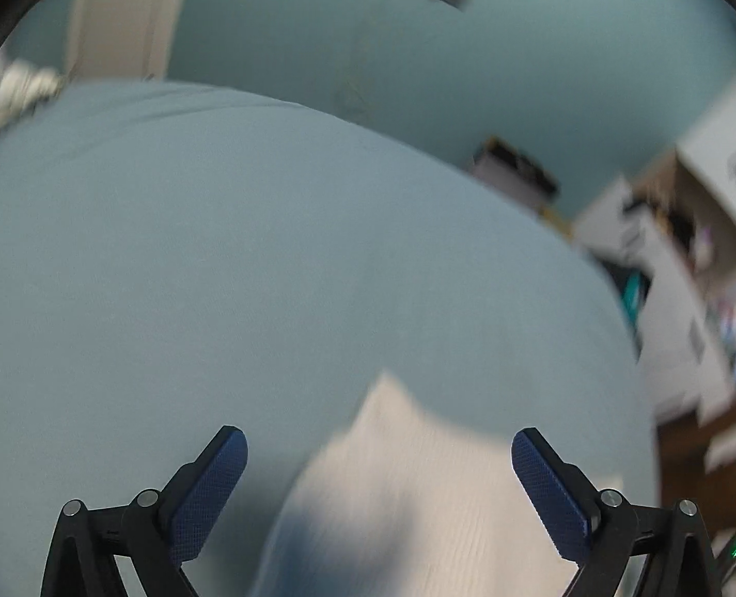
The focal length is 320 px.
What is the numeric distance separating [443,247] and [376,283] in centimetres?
15.2

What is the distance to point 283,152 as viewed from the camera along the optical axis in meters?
0.453

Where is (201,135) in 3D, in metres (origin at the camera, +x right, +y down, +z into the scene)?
(-0.259, -0.263, 0.410)

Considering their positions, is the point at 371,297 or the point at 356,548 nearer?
the point at 356,548

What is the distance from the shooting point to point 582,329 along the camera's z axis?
0.538 metres

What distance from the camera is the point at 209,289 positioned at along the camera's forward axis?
0.284 m

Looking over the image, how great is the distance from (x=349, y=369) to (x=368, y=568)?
18.3cm

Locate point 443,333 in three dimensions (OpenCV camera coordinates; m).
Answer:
(0.089, 0.041, 0.370)

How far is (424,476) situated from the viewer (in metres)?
0.259

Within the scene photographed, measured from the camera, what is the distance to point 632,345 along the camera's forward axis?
656 mm

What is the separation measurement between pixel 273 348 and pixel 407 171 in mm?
432

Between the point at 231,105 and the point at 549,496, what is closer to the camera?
the point at 549,496

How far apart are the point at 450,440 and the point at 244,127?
0.550 meters

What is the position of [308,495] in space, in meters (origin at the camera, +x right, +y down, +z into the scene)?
(-0.048, 0.153, 0.214)

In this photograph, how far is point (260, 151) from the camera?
43.5 cm

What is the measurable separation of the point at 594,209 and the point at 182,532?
2.237 meters

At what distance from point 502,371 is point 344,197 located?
31.8 cm

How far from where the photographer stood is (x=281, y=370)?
269 mm

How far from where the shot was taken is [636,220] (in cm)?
127.7

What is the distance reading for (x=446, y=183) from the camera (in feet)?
1.975

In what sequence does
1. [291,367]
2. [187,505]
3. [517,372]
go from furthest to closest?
1. [517,372]
2. [291,367]
3. [187,505]

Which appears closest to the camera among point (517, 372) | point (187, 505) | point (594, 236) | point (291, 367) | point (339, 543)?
point (187, 505)

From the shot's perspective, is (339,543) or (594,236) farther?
(594,236)
